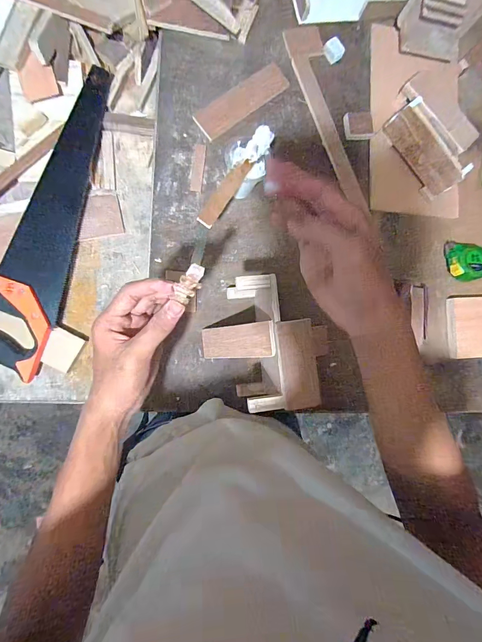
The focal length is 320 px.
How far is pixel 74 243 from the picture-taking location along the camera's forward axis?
21.34 inches

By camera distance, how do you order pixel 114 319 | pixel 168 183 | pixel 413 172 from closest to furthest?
pixel 114 319, pixel 168 183, pixel 413 172

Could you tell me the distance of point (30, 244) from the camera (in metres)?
0.514

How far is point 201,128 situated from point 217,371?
0.419 meters

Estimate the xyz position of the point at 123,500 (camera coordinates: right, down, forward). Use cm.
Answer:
(-13.6, 20.8, 36.8)

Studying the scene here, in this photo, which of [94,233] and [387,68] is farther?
[387,68]

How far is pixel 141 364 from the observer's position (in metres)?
0.285

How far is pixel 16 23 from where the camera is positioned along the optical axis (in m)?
0.509

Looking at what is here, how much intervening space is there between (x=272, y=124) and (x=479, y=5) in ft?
1.378

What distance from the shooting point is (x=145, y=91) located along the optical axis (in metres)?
0.575

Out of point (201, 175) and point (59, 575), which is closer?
point (59, 575)

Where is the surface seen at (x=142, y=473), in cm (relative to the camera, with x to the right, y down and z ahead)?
(-11.9, 18.3, 38.3)

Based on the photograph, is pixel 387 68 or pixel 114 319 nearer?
pixel 114 319

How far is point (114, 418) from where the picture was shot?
0.308 m

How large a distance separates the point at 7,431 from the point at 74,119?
4.015 feet

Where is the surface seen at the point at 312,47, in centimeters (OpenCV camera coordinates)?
(13.2, -50.6, 58.9)

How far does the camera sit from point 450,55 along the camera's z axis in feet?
2.054

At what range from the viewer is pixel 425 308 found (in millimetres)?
585

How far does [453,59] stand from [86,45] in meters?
0.701

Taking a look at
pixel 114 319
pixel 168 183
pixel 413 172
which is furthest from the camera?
pixel 413 172

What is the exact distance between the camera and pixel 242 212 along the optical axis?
551 millimetres

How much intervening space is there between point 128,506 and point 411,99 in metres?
0.797

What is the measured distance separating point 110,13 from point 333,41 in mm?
401
